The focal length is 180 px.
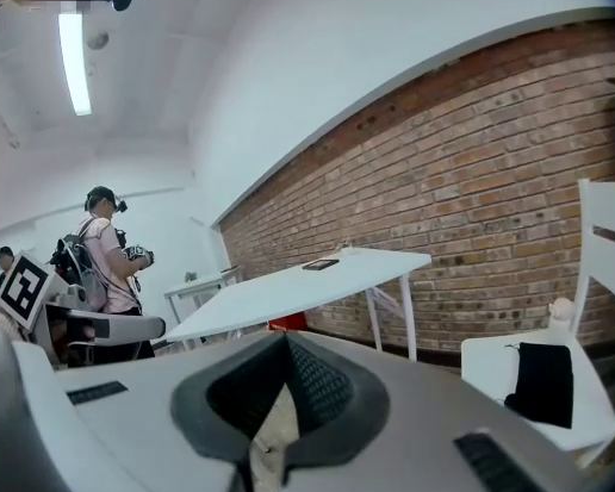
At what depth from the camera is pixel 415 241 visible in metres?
0.82

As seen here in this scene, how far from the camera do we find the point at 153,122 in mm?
1753

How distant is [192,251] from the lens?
2.27 meters

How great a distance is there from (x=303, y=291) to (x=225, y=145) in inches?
67.54

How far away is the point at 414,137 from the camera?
0.69m

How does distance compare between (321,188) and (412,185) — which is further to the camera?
(321,188)

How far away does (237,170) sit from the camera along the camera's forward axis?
1490mm

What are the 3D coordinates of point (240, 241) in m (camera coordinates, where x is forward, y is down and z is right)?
(2.111, -0.059, -0.833)

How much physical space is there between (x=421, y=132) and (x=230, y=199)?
1689 mm

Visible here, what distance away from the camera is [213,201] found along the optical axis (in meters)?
2.04

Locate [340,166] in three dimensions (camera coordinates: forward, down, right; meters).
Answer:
(0.990, -0.465, 0.197)

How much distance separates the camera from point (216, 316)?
0.49 metres

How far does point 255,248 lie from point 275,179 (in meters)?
0.82

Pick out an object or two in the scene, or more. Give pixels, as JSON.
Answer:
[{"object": "tube lamp", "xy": [75, 56]}]

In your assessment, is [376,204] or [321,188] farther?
[321,188]

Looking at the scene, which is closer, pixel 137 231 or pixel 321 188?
pixel 321 188

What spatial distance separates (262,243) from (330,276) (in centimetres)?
128.1

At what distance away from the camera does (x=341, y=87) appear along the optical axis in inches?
27.47
